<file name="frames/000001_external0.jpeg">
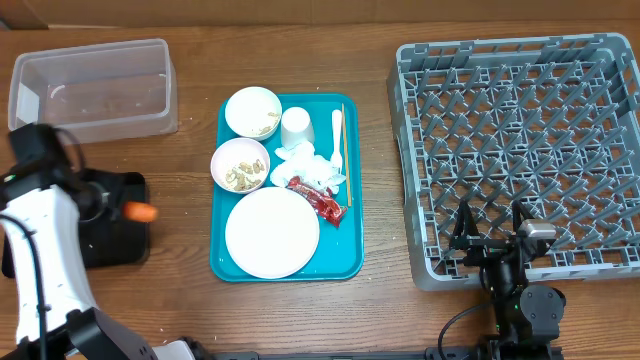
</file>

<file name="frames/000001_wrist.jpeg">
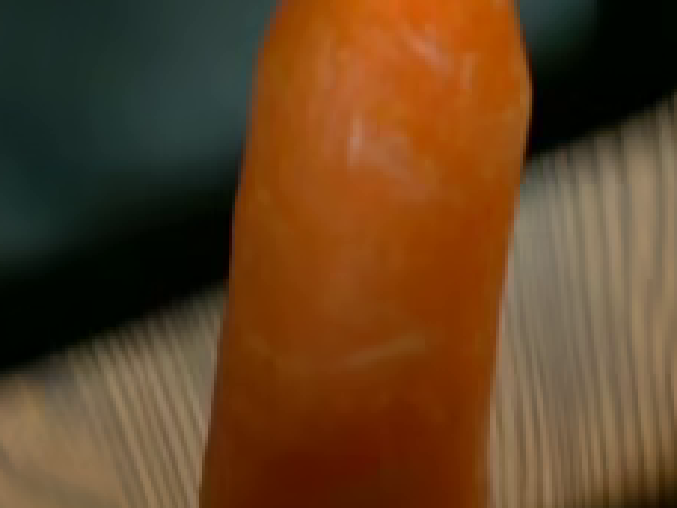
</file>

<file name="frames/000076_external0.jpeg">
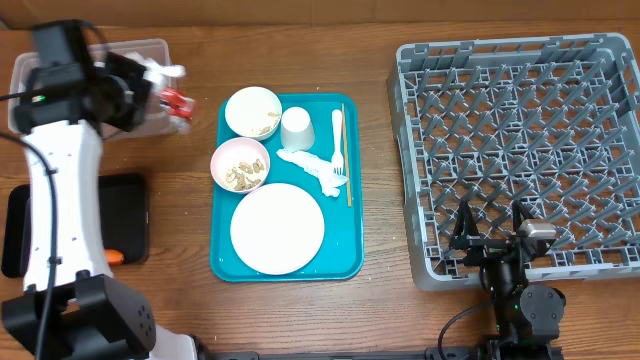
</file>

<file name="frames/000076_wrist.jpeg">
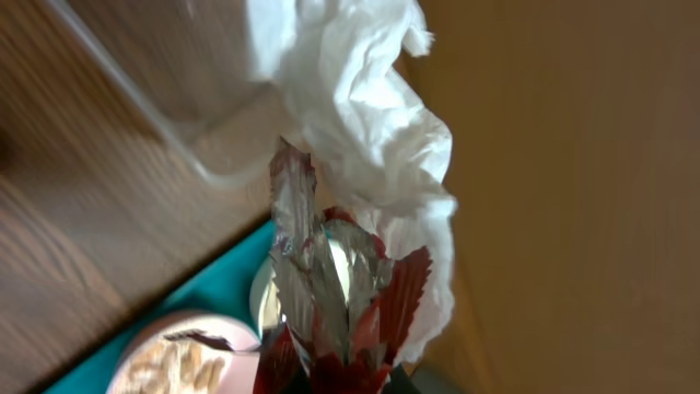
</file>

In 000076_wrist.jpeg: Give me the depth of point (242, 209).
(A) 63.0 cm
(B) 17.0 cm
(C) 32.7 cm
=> C
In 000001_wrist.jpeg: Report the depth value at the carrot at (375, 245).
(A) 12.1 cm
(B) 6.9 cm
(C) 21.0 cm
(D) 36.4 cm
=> B
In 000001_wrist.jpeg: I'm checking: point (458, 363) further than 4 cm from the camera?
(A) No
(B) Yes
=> B
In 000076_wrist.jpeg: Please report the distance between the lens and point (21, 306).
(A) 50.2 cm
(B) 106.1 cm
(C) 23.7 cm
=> C
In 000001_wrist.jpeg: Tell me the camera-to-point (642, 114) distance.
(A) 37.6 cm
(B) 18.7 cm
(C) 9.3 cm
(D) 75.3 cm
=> B
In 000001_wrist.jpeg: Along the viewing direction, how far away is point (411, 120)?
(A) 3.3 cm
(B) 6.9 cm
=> B
